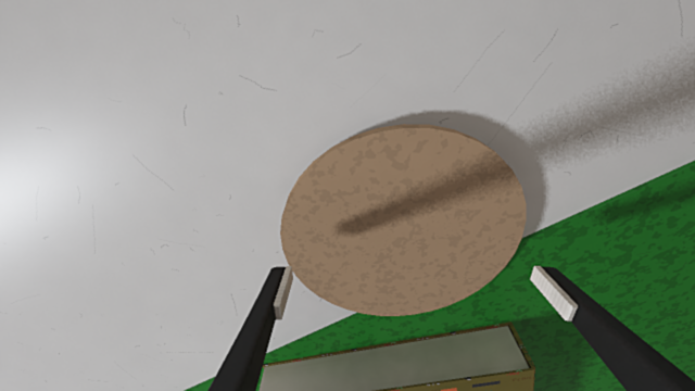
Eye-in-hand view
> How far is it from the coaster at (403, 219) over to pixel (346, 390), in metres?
0.111 metres.
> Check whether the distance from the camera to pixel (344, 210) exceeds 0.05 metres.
Yes.
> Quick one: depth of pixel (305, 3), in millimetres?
81 millimetres.
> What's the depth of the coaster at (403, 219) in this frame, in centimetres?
11.6 centimetres.
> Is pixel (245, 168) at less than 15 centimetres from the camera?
Yes.
